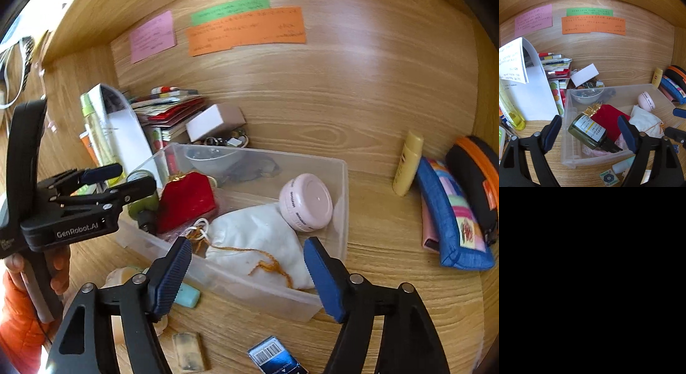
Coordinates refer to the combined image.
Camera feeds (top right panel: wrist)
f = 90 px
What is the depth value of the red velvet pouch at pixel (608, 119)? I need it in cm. 15.8 cm
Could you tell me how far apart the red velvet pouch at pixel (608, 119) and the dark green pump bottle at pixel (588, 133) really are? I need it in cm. 5.8 cm
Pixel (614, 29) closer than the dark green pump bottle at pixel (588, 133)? no
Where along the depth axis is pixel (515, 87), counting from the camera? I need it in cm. 15.0 cm
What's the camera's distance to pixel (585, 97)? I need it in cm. 21.7 cm
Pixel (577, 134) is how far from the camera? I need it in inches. 4.5 in
